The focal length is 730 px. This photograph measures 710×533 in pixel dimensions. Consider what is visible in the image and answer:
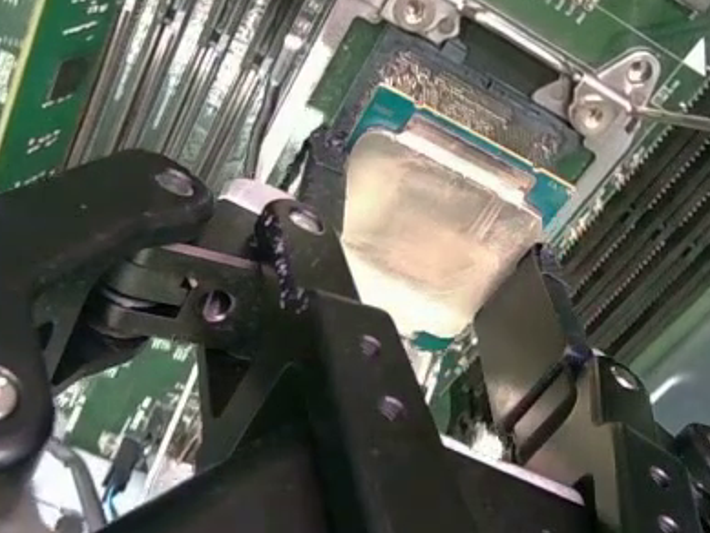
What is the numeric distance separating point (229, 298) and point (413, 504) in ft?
0.160

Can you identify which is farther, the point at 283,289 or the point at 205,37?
the point at 205,37

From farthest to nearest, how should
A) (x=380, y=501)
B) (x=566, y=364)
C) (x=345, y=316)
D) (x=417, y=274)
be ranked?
(x=417, y=274) → (x=566, y=364) → (x=345, y=316) → (x=380, y=501)

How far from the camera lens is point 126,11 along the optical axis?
155 mm

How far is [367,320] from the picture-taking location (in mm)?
92

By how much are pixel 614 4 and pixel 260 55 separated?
77 mm

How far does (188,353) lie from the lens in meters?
0.214

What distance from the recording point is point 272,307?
10.1 centimetres

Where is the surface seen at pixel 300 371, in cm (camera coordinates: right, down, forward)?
(-0.6, 1.3, 8.6)

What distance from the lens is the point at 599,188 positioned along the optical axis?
0.176 m

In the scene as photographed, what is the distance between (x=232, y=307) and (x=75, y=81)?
78 mm

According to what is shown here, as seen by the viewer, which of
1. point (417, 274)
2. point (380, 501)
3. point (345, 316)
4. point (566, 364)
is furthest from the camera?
point (417, 274)

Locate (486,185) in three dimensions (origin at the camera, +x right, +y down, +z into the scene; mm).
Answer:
(26, -16, 141)

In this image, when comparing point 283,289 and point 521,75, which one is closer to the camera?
point 283,289

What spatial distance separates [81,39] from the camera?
0.479 feet

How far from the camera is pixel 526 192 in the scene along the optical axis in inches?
5.61

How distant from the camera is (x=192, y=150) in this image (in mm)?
174

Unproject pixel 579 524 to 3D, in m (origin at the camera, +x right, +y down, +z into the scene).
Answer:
(0.027, 0.031, 0.087)

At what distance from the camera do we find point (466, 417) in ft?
0.690

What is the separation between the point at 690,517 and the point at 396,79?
0.108 m

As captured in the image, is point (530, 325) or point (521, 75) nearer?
point (530, 325)

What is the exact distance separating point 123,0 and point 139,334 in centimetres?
8.6

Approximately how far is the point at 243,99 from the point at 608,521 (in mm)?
121
